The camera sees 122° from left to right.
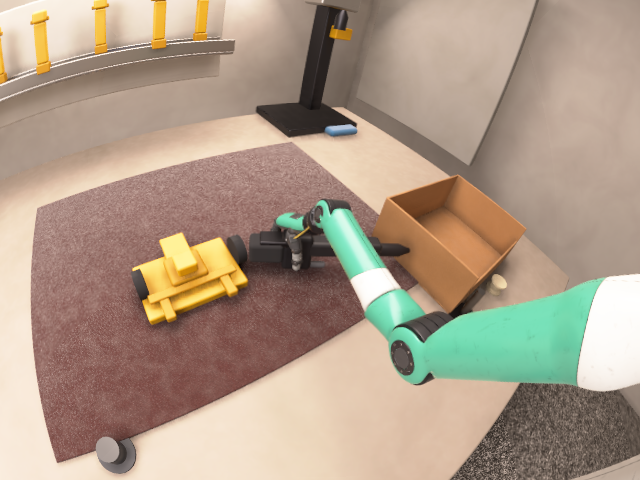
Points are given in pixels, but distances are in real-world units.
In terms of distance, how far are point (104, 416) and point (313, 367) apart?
0.533m

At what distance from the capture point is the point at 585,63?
121.4 cm

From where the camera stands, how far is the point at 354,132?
1766 mm

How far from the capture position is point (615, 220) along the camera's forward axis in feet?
4.560

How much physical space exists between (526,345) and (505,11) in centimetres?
199.2

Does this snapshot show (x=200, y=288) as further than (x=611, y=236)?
No

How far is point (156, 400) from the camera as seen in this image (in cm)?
55.0

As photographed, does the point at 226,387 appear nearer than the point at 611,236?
Yes

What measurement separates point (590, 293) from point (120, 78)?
5.635ft

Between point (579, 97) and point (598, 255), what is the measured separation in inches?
45.01

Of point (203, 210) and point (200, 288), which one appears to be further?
point (203, 210)

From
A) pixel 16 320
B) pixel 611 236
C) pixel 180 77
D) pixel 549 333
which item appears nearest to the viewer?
pixel 549 333

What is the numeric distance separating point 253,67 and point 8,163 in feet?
7.161

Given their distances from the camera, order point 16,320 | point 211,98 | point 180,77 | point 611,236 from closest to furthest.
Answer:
1. point 16,320
2. point 180,77
3. point 611,236
4. point 211,98

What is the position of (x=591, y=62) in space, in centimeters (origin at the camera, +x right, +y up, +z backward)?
(181.7, 118.8, -117.4)

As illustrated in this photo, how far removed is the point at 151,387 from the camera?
56.8 cm

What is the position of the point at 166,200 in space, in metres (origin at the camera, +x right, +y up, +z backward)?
(-0.581, 0.150, -1.035)

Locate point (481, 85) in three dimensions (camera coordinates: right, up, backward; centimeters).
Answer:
(102.8, 98.3, -155.6)

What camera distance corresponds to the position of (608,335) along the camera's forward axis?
147mm

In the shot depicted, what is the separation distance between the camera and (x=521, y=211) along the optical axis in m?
2.029

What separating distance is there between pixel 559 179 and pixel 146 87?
3.141m

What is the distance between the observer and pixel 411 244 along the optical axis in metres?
0.954

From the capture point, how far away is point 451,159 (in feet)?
7.938
